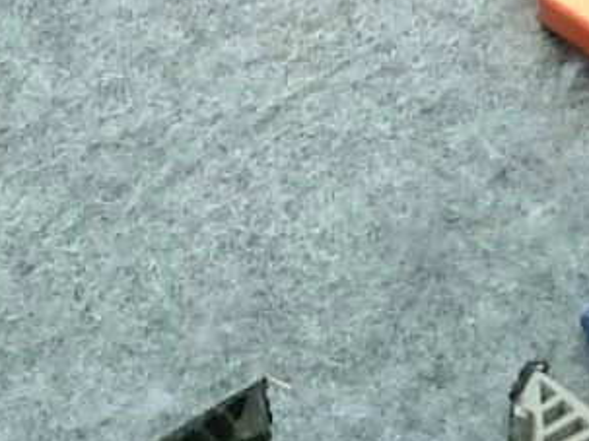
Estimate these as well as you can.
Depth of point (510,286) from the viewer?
Roughly 14.5cm
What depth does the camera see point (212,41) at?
Roughly 17.2cm
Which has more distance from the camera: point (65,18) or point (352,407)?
Point (65,18)
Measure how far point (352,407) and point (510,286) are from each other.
Roughly 3.3cm
